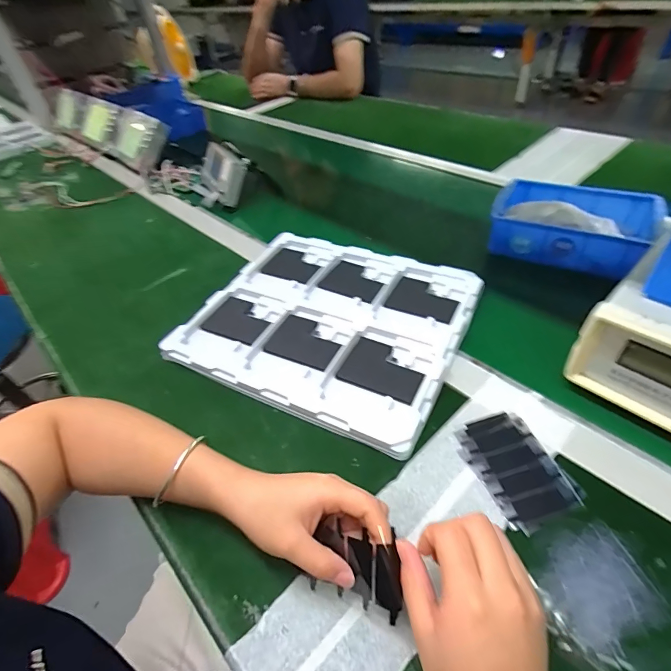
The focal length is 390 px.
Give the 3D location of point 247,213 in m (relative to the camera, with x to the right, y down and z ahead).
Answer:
(-0.176, -0.244, 0.777)

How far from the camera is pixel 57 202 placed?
88.2 centimetres

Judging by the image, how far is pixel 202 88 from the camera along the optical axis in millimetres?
1674

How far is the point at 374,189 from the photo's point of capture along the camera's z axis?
49.93 inches

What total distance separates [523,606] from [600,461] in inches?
7.63

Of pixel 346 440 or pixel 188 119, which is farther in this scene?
pixel 188 119

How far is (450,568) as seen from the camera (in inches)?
8.65

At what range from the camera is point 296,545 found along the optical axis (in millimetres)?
264

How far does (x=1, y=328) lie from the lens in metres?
1.026

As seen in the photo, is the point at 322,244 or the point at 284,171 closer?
the point at 322,244

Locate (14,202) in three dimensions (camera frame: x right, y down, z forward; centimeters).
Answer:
(-71.7, -29.6, 86.8)

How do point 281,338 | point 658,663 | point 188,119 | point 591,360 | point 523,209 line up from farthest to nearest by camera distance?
point 188,119 → point 523,209 → point 281,338 → point 591,360 → point 658,663

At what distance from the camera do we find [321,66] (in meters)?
1.437

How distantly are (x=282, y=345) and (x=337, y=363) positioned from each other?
77mm

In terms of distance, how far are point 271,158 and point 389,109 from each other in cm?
48.4

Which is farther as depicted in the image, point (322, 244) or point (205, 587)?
point (322, 244)

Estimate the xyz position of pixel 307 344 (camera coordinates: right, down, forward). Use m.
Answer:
(-0.034, 0.011, 0.468)

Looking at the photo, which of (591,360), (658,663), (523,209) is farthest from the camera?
(523,209)

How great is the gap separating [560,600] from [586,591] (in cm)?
2.0

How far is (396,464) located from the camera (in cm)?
35.8

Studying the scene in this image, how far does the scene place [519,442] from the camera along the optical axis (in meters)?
0.361

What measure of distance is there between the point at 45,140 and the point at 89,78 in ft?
0.757

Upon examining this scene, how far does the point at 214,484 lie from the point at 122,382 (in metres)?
0.231
